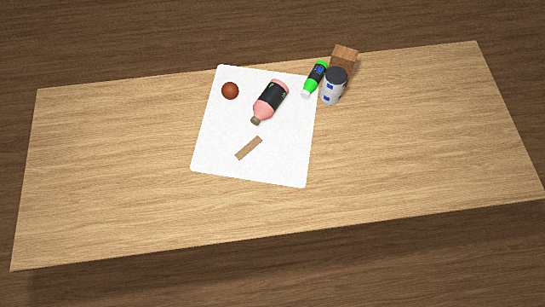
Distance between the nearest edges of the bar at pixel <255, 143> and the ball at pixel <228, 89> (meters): 0.14
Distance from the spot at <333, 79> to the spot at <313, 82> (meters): 0.10
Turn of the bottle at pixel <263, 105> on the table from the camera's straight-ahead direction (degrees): 32
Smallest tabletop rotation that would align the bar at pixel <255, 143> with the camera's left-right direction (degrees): 44
